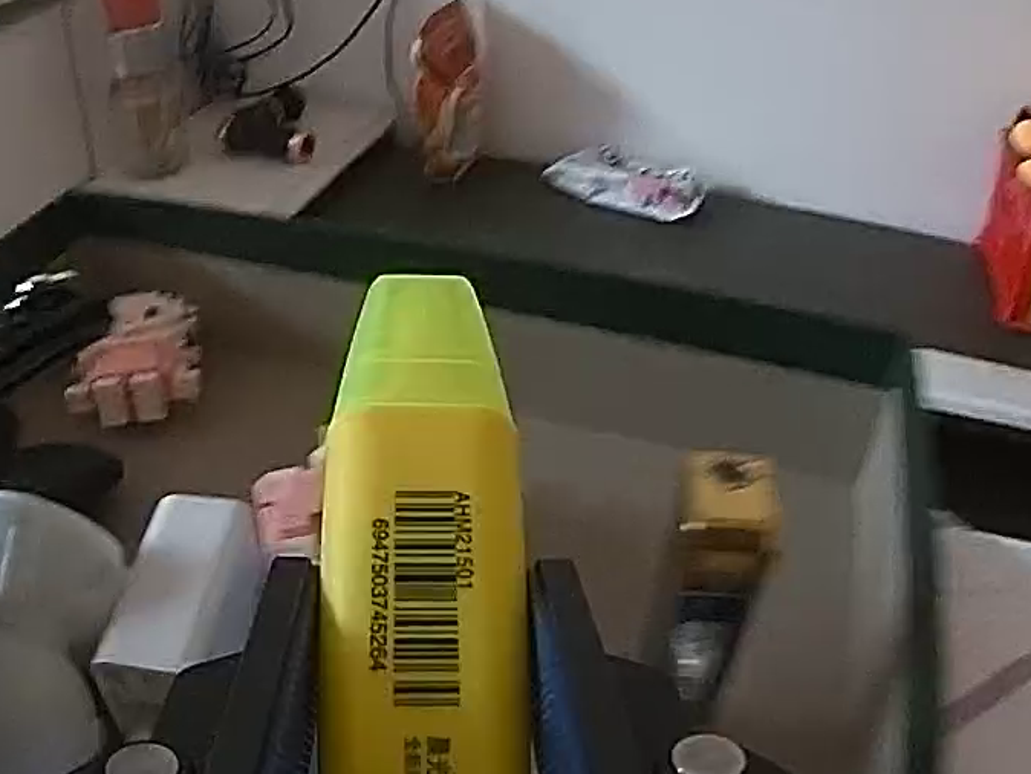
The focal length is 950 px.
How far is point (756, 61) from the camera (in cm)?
106.0
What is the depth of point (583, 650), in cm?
9.4
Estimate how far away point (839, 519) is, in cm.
25.2
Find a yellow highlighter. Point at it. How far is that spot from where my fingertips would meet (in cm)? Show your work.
Where the fingertips would meet: at (423, 614), depth: about 12.9 cm
Yellow highlighter: at (419, 704), depth: about 10.0 cm
Ahead = object depth - fingertip depth = 10.0 - 12.9 = -2.9 cm
Right of the fingertips: about -0.1 cm
Down from the fingertips: about 0.2 cm
Total distance = sqrt(ahead^2 + right^2 + down^2) = sqrt((-2.9)^2 + (-0.1)^2 + 0.2^2) = 2.9 cm
